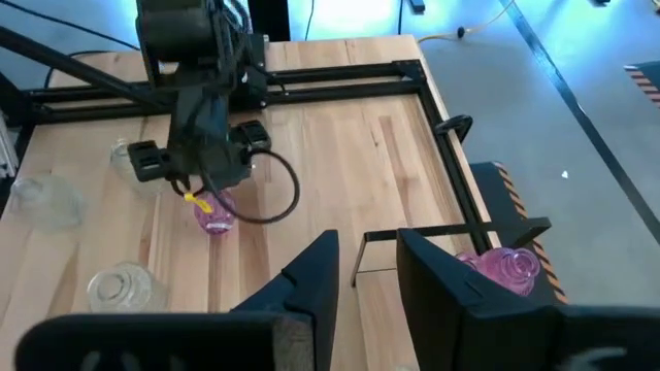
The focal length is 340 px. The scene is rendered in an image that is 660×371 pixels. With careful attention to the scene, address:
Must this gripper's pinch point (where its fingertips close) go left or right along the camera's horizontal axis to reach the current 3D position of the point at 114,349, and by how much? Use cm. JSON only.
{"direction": "left", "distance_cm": 3.4}

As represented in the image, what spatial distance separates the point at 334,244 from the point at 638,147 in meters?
2.292

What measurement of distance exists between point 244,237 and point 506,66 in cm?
208.0

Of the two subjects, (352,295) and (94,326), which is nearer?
(94,326)

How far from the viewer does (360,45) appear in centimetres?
73.0

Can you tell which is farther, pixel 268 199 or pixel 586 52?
pixel 586 52

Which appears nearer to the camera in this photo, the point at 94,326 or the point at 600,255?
the point at 94,326

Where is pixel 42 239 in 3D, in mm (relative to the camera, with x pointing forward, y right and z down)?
(495, -439, 81)

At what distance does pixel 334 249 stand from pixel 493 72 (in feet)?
7.346

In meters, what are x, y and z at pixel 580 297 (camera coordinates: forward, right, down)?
(1.333, 0.983, 0.450)

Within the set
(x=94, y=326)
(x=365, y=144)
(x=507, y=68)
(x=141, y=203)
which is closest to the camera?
(x=94, y=326)

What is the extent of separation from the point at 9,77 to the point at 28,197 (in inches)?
12.38

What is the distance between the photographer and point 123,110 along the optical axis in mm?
609

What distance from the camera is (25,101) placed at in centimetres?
56.0

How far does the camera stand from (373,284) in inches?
17.54

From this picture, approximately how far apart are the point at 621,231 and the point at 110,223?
1.905m

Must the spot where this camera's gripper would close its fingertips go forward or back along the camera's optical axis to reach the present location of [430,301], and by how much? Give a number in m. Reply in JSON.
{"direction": "back", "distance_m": 0.035}

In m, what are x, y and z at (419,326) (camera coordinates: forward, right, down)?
(0.082, 0.020, 0.034)

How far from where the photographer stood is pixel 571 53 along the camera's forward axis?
6.916ft

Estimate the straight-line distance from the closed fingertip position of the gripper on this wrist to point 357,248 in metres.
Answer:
0.415

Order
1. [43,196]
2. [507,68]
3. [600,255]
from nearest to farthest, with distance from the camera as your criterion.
[43,196], [600,255], [507,68]

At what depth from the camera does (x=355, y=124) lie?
63.6 centimetres

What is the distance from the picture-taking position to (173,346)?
0.036 m

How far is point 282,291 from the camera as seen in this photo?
0.215 ft

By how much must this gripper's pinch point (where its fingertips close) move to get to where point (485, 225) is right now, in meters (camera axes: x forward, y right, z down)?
(0.242, 0.146, 0.023)

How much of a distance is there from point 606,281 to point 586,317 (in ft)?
5.801

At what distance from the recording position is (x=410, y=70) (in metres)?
0.682
